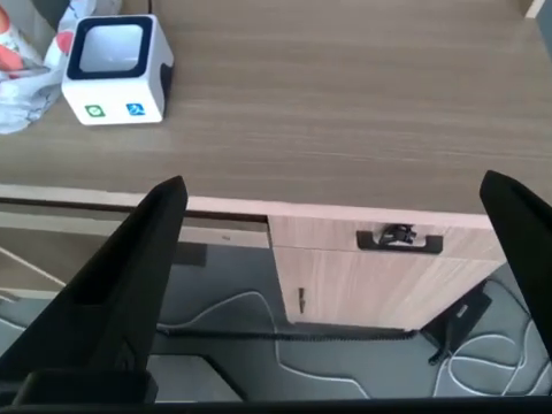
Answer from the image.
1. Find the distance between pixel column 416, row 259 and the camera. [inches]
20.8
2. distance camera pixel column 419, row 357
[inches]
39.3
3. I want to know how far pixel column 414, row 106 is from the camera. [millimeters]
455
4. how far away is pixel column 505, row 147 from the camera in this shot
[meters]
0.426
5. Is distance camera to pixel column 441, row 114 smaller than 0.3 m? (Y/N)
N
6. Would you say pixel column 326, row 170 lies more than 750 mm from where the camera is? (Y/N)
N
